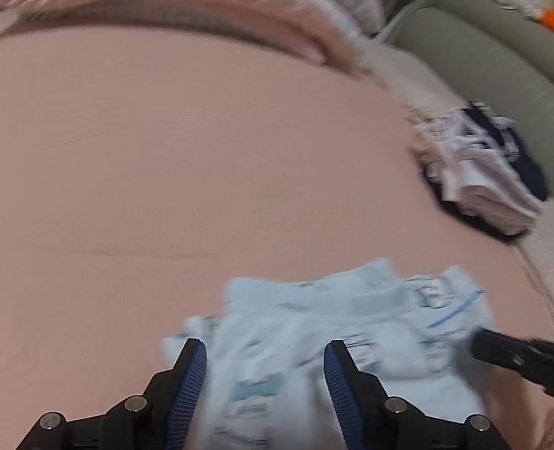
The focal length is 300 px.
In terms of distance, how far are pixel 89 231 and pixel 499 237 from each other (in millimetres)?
608

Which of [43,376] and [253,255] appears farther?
[253,255]

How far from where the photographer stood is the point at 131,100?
1.042 ft

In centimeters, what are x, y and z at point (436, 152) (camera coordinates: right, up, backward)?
(26.0, 12.6, -43.6)

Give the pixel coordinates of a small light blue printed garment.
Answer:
[306,364]

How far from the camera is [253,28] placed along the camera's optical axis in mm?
598

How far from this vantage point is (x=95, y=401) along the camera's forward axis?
12.5cm

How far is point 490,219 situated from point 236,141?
42.3 cm

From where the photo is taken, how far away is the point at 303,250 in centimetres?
25.3

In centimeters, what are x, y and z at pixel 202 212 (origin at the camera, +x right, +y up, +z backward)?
(-6.0, 1.1, -24.2)

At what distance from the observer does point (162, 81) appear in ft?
1.207

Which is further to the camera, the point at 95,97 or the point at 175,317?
the point at 95,97

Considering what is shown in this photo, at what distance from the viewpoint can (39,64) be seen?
33.1 cm

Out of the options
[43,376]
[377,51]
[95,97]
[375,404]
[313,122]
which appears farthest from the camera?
[377,51]

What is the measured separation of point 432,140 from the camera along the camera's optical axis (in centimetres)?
44.4

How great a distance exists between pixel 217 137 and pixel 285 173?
8.3 centimetres

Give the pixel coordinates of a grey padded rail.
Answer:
(536,95)

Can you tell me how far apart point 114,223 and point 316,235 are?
0.559 ft

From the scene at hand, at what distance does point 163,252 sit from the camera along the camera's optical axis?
0.205 meters

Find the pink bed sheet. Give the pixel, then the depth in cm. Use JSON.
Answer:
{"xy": [121, 188], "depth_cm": 22.8}
